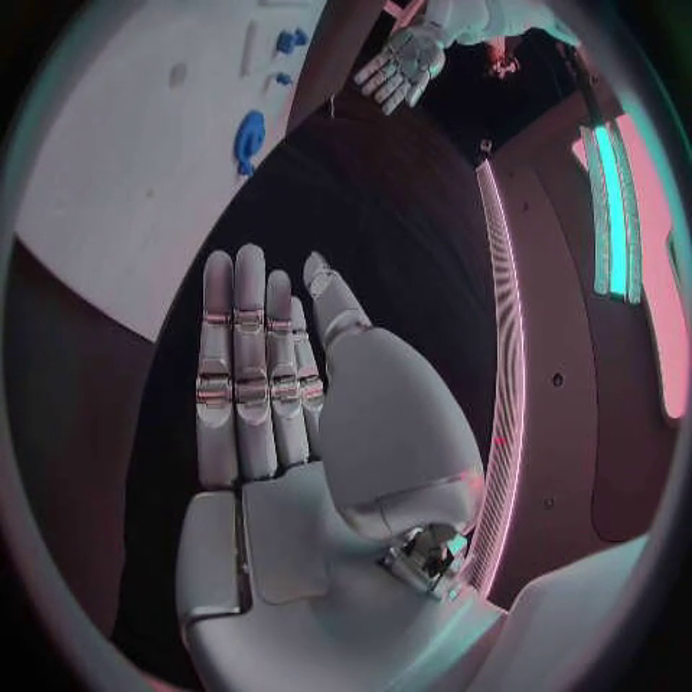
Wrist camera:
### If I'm looking through this camera, how far away is point (505, 208) (m)? Tell me briefly.
Roughly 1.63 metres.

